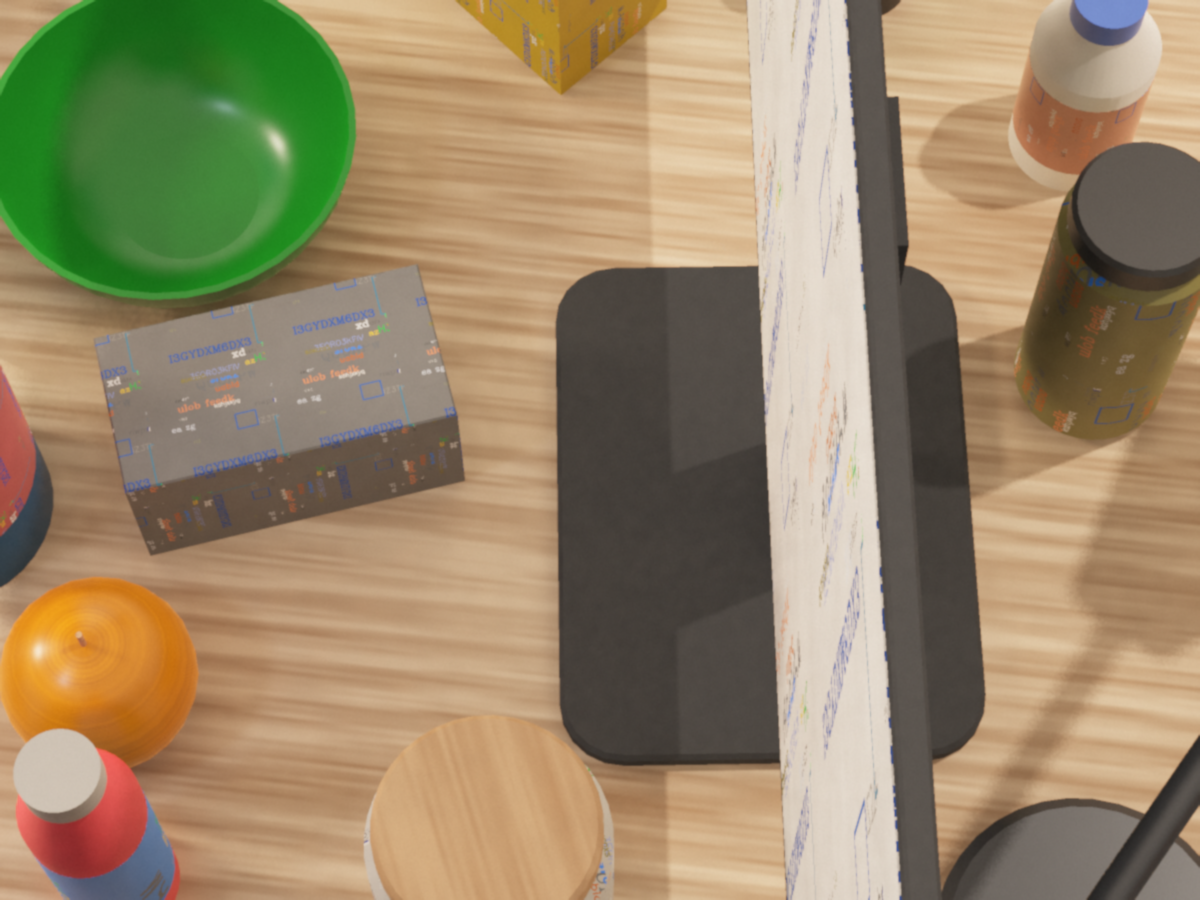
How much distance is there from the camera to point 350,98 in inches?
45.50

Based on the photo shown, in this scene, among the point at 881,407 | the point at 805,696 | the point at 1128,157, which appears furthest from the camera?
the point at 1128,157

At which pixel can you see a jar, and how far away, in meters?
(1114,293), 1.035 meters

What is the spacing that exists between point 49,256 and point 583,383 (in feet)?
0.748

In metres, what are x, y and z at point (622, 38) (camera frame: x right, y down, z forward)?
(0.010, -0.183, 1.227)

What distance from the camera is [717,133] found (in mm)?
1214

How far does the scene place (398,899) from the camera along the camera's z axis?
92.5 cm

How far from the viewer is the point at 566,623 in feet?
3.639

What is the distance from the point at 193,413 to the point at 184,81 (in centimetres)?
19.4

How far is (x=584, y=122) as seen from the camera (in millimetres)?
1216

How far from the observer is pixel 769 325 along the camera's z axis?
1017mm

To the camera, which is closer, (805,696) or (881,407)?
(881,407)

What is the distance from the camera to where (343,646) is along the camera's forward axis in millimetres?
1116

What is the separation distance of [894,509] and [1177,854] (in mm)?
467

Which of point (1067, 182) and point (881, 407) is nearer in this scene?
point (881, 407)

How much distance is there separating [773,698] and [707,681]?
2.7 cm

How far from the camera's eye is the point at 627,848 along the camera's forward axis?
1.081 meters

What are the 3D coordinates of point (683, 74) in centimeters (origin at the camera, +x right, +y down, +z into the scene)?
(3.7, -16.7, 122.6)
